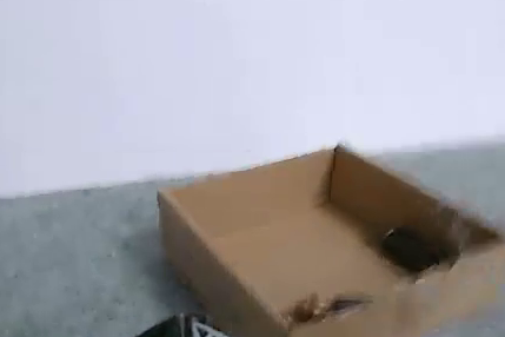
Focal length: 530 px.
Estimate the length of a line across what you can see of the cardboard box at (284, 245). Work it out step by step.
Actual span ~ 17.9 cm
Opposite edges: (174, 188), (439, 325)
Span in pixels = sqrt((439 - 174)**2 + (325 - 188)**2) = 298 px
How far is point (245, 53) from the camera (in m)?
0.431
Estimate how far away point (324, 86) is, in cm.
45.7
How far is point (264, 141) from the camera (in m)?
0.475
